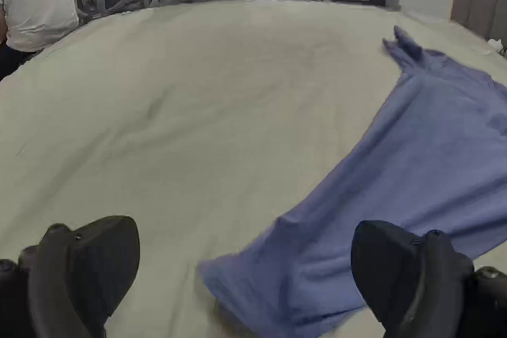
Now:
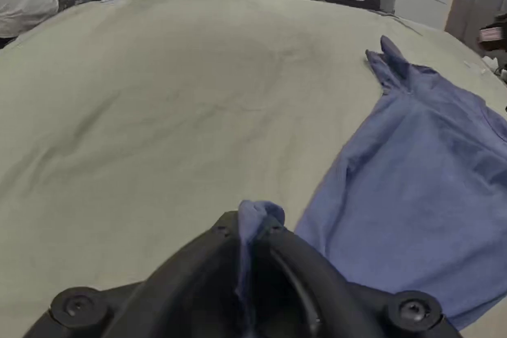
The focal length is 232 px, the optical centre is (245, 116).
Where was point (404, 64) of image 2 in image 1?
[417, 48]
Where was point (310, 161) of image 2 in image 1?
[354, 122]
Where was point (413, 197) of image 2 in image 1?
[440, 145]
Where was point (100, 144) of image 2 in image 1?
[170, 123]
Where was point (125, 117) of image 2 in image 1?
[188, 100]
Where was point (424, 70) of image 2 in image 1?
[435, 54]
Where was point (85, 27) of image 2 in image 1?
[116, 36]
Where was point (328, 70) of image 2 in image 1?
[352, 58]
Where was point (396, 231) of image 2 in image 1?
[431, 167]
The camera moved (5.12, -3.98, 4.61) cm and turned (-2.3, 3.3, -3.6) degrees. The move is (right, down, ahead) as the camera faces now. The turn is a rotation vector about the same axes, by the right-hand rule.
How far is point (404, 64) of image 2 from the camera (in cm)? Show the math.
In image 1: (417, 48)
Lens distortion: too large to triangulate
Depth by eye: about 35.7 cm
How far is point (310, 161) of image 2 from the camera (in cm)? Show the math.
In image 1: (354, 122)
Lens distortion: too large to triangulate
Depth by eye: about 22.1 cm
